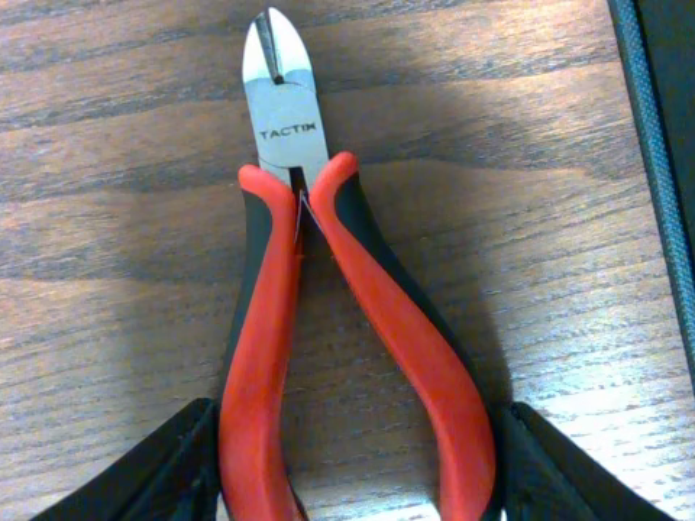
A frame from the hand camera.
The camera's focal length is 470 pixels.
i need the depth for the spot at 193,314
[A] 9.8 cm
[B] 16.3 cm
A
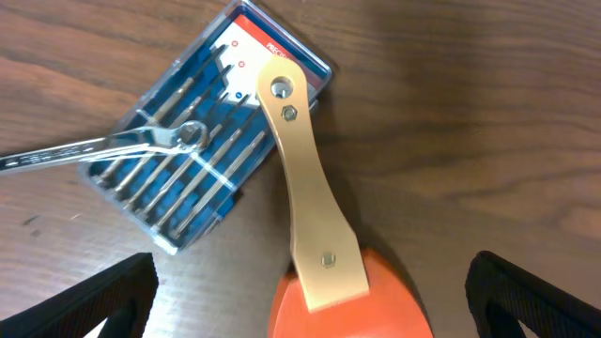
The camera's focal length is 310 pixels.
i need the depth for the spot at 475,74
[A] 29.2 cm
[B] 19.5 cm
B
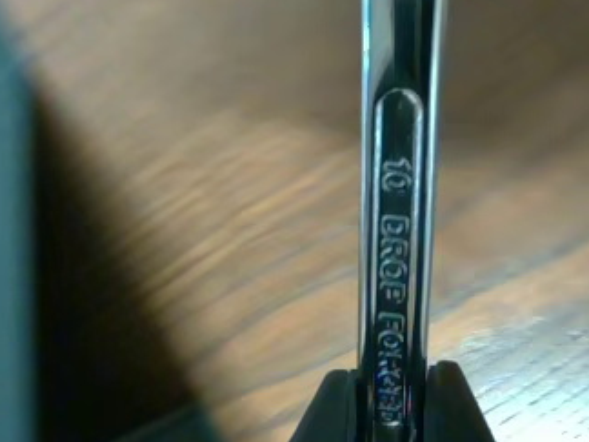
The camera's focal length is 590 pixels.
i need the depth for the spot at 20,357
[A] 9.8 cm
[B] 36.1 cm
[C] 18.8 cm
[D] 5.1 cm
C
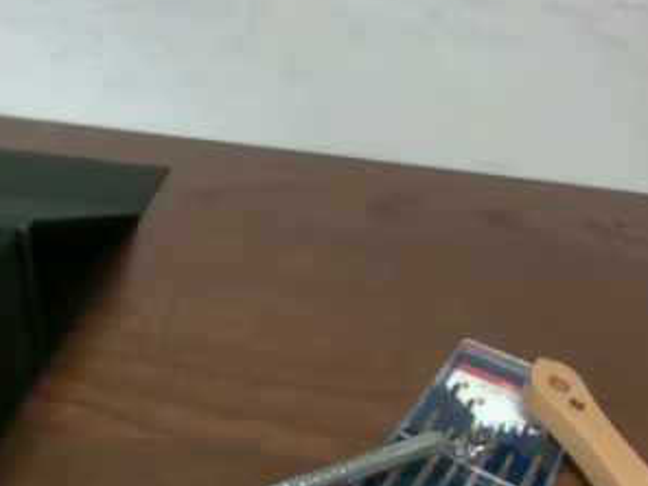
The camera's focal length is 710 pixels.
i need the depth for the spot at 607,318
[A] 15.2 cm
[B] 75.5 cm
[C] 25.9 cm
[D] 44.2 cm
D
